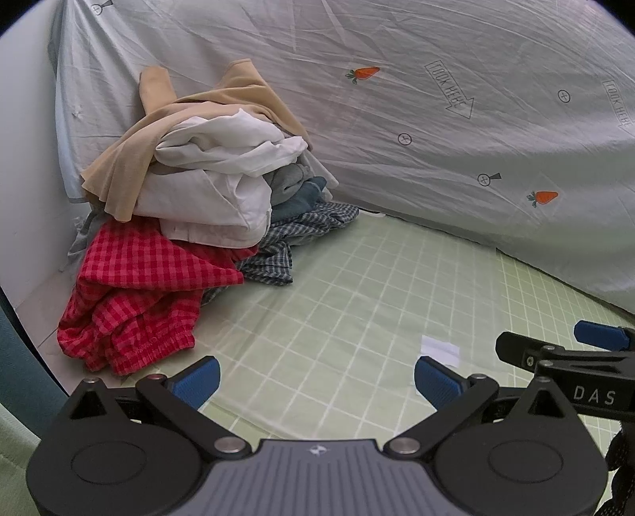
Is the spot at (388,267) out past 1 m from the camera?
No
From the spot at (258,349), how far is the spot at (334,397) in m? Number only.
0.106
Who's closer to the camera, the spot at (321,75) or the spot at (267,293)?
spot at (267,293)
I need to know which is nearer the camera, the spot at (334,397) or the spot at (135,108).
spot at (334,397)
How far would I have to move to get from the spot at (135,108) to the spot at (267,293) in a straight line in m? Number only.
0.410
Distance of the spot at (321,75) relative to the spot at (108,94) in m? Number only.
0.426
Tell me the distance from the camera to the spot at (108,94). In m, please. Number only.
0.318
